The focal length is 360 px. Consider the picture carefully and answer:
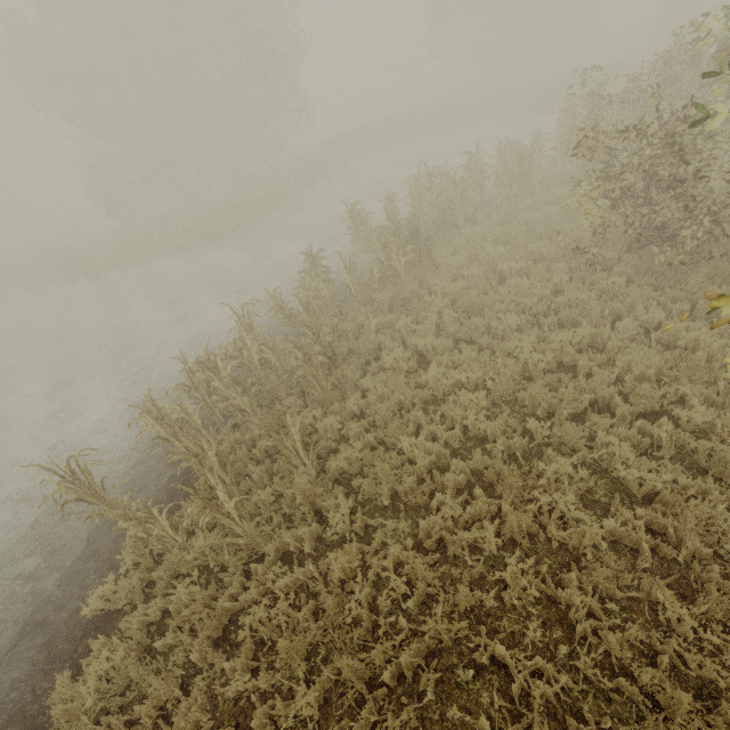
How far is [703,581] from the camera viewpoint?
13.2 feet

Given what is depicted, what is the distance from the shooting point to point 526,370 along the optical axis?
272 inches

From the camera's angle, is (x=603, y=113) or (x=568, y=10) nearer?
(x=603, y=113)

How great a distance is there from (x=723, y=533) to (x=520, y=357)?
3626mm

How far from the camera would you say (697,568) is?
159 inches

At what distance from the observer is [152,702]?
14.7ft

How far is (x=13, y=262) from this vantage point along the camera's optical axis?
87.6 feet

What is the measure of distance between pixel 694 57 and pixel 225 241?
20342 mm

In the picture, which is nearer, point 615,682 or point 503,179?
point 615,682

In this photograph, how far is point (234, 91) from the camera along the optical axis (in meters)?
22.7

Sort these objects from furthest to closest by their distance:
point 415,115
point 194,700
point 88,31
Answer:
point 415,115
point 88,31
point 194,700

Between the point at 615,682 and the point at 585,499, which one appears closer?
the point at 615,682

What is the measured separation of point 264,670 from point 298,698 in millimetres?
1022

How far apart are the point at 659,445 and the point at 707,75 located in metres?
4.45

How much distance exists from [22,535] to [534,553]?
9879 mm

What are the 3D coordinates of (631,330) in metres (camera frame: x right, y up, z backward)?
(4.93, 0.64, -6.76)

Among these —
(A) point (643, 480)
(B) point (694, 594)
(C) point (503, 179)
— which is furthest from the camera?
(C) point (503, 179)

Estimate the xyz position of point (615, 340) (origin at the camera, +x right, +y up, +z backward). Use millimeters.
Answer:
(4563, 447, -6652)

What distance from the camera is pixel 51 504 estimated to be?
810 centimetres

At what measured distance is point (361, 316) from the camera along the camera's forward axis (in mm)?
8539

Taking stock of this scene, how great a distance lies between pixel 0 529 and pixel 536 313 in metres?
12.7

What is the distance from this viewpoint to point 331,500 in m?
5.68
